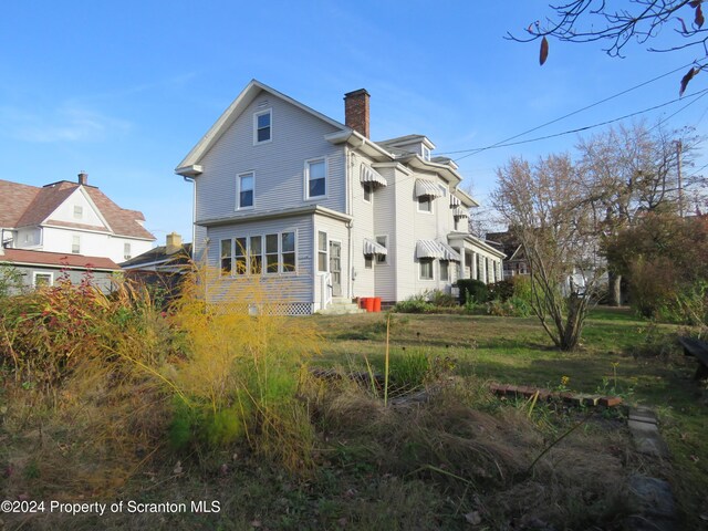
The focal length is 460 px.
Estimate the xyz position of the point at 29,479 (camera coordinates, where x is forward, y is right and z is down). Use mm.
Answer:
(2986, -2110, 1391)

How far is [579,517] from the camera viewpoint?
2.21 m

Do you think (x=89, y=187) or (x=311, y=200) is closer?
(x=311, y=200)

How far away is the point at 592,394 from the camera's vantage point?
15.0 feet

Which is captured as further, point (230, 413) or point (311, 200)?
point (311, 200)

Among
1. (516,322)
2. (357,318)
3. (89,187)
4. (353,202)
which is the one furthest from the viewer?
(89,187)

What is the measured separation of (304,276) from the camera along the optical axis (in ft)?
53.6

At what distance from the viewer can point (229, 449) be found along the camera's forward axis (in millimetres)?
3227

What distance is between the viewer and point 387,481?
9.11 feet

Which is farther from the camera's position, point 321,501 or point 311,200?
point 311,200

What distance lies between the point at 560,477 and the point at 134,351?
364 cm

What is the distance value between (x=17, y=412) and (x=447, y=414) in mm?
3895

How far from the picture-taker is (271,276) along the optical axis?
4.54m

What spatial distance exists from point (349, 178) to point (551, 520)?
16.4 m

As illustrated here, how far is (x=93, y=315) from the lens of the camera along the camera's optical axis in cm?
468

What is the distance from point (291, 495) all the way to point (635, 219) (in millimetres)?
24559

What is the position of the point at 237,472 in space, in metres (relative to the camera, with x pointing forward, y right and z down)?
(3.04, -0.77, 1.37)

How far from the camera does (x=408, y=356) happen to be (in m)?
4.91

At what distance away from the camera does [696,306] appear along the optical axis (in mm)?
9023

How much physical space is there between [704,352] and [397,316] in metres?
7.62

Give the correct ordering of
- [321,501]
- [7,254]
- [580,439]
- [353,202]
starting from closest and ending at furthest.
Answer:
[321,501]
[580,439]
[353,202]
[7,254]

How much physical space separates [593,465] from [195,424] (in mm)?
2586

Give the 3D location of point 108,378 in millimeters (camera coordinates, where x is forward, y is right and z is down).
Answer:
(4242, -2262, 1047)
